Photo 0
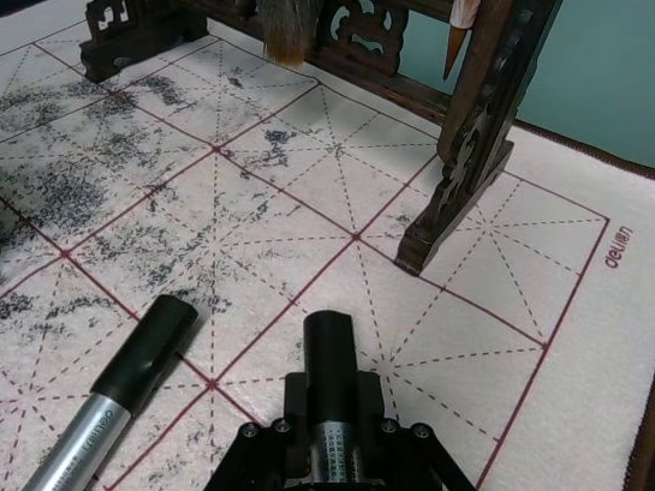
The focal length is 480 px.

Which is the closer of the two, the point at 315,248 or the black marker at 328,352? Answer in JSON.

{"result": "black marker at 328,352"}

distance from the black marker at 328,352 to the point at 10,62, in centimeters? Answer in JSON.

{"result_cm": 32}

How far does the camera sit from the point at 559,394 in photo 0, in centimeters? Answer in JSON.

{"result_cm": 19}

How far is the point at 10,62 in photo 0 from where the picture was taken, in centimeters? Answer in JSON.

{"result_cm": 32}

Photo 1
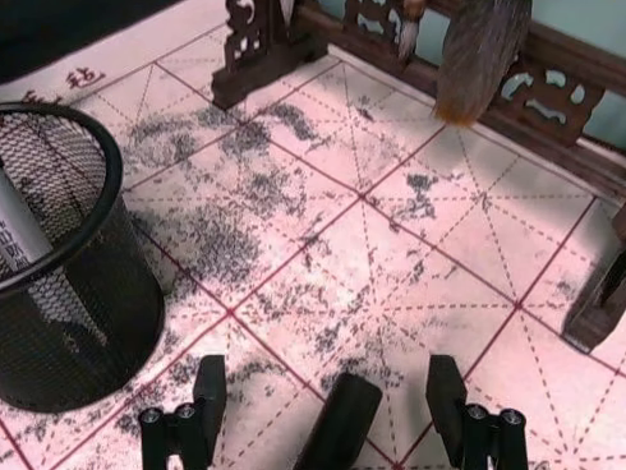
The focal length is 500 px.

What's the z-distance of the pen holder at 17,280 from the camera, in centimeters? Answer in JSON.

{"result_cm": 14}

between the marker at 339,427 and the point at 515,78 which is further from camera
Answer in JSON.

{"result": "point at 515,78"}

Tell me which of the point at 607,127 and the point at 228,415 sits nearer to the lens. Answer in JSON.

{"result": "point at 228,415"}

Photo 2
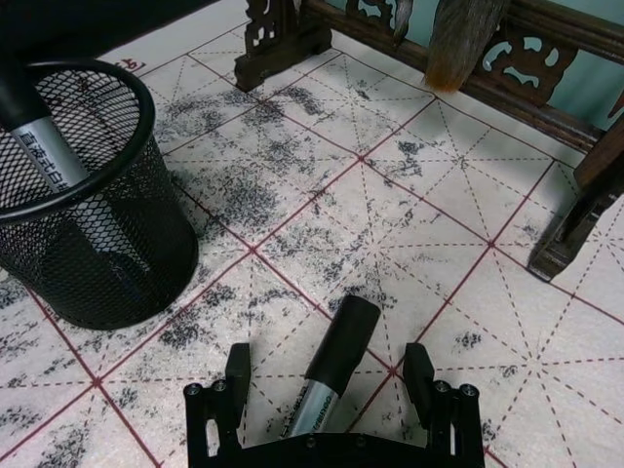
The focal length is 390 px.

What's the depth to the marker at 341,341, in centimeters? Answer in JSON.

{"result_cm": 17}

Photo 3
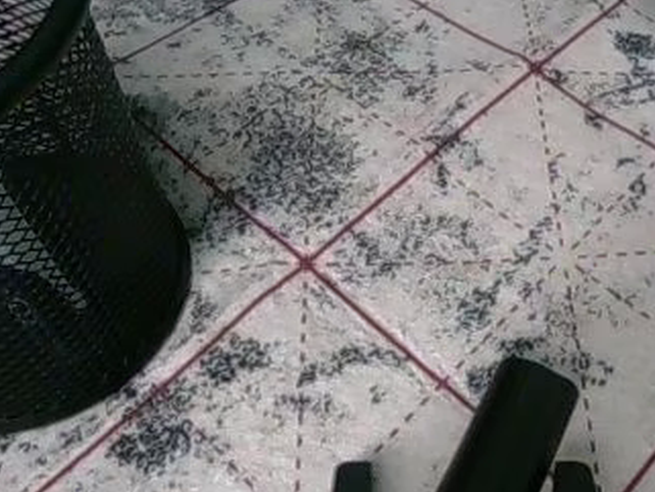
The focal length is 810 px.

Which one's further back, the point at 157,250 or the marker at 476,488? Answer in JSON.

{"result": "point at 157,250"}

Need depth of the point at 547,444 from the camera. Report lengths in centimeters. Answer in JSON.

{"result_cm": 17}

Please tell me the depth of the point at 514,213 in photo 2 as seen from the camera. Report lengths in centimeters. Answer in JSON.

{"result_cm": 24}

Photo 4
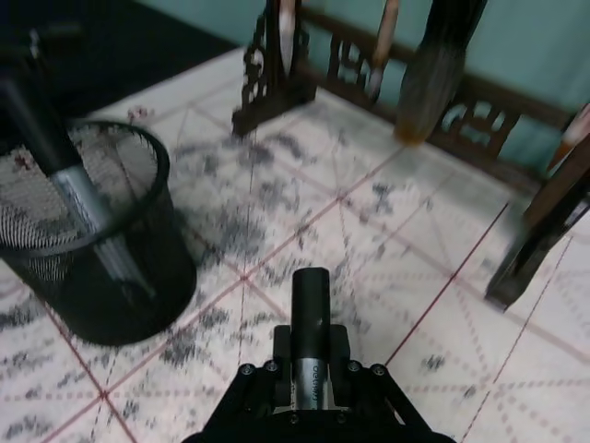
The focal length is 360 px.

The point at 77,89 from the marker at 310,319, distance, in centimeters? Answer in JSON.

{"result_cm": 37}

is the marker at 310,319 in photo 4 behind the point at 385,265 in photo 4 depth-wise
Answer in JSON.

{"result": false}

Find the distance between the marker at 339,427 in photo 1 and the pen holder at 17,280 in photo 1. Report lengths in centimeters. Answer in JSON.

{"result_cm": 12}

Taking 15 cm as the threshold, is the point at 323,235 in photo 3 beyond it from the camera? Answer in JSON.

{"result": true}

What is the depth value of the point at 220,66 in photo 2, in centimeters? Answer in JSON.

{"result_cm": 32}

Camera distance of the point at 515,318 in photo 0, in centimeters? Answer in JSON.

{"result_cm": 21}

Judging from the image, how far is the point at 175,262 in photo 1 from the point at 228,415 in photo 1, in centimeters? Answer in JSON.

{"result_cm": 8}

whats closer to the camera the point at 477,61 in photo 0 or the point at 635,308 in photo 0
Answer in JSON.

{"result": "point at 477,61 in photo 0"}

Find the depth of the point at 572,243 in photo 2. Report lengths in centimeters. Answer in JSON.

{"result_cm": 20}

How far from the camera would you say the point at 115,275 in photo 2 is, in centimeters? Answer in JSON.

{"result_cm": 16}

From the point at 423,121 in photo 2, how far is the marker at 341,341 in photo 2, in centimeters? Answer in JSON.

{"result_cm": 19}

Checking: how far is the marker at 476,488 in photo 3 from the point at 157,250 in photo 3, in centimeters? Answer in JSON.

{"result_cm": 9}

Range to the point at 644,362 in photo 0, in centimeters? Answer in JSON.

{"result_cm": 20}

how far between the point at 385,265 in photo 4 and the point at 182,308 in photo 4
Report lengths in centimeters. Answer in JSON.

{"result_cm": 13}

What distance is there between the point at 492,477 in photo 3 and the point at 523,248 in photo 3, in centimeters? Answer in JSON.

{"result_cm": 7}

